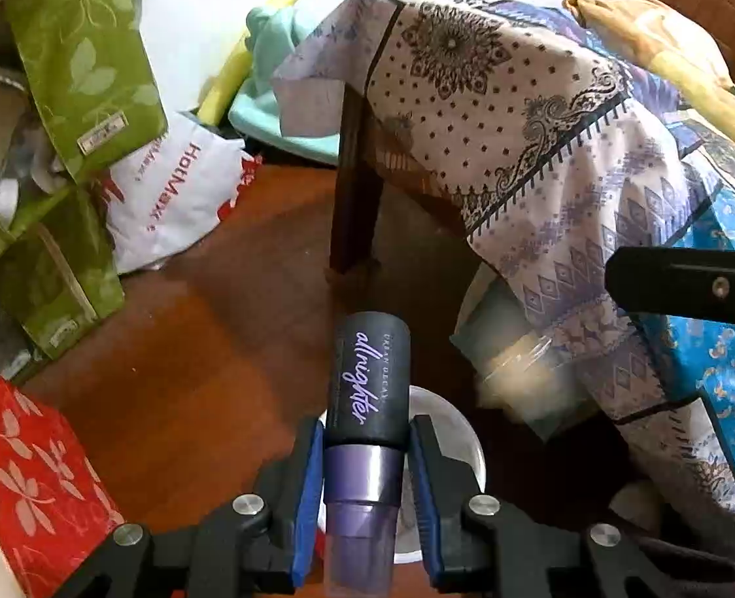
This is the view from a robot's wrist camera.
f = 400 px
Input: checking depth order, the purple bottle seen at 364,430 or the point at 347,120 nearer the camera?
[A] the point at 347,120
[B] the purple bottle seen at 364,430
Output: B
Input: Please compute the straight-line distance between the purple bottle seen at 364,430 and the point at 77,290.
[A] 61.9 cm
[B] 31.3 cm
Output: A
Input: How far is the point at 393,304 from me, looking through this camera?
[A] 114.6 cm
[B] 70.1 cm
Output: B
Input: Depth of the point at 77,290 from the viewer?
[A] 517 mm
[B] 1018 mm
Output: A
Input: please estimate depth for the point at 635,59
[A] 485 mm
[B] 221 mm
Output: A
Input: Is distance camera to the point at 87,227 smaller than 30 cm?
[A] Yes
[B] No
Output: B
